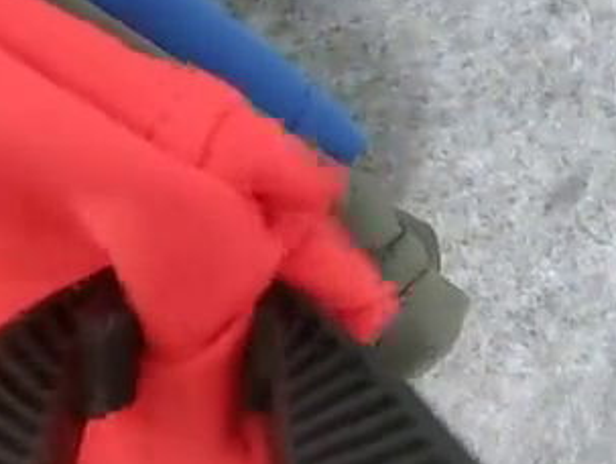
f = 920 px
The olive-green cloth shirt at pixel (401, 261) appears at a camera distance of 0.17 m.
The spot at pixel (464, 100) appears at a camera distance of 0.21 m.
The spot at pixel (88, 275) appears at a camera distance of 0.13 m.
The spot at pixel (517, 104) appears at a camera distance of 0.21 m.
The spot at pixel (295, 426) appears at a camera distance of 0.10 m.
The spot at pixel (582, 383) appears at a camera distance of 0.23 m.
